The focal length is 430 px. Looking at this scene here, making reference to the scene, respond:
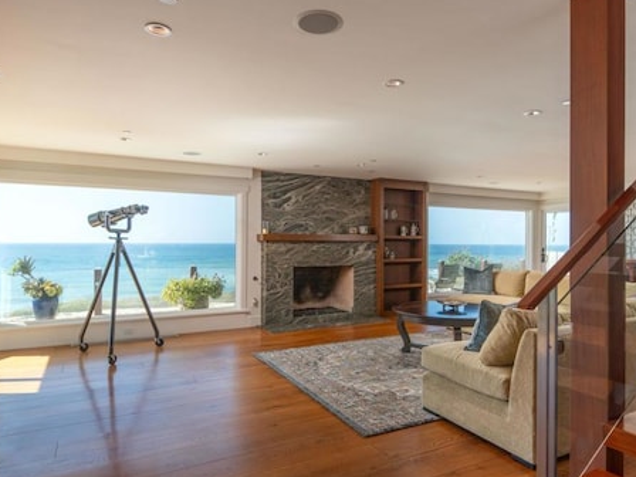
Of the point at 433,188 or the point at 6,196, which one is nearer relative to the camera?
the point at 6,196

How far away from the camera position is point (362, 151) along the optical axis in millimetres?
5093

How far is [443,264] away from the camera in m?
8.45

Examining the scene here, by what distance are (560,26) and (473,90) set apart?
921 mm

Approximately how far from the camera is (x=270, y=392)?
11.7 feet

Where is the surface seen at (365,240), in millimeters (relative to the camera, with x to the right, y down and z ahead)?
(805, 39, 7138)

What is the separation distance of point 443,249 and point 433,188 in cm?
143

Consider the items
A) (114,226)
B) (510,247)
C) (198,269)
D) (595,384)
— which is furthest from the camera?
(510,247)

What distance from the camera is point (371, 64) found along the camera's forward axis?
2.61 metres

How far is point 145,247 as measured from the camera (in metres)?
6.18

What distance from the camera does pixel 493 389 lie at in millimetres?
2534

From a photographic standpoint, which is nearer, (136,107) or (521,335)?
(521,335)

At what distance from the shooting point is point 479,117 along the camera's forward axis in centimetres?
370

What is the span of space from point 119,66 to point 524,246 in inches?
351

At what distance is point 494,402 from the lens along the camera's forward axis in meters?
2.58

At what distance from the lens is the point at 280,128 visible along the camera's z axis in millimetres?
4097

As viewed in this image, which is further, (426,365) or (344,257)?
(344,257)

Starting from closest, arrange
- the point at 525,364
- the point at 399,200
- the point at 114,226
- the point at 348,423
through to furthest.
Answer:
the point at 525,364 < the point at 348,423 < the point at 114,226 < the point at 399,200

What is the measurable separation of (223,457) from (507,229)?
8325 millimetres

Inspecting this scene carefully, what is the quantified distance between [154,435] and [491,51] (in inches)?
123

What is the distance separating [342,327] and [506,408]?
3.75m

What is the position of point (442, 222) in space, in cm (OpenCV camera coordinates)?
(254, -33, 866)

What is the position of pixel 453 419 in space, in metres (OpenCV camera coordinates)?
(0.93, 1.23, 2.89)
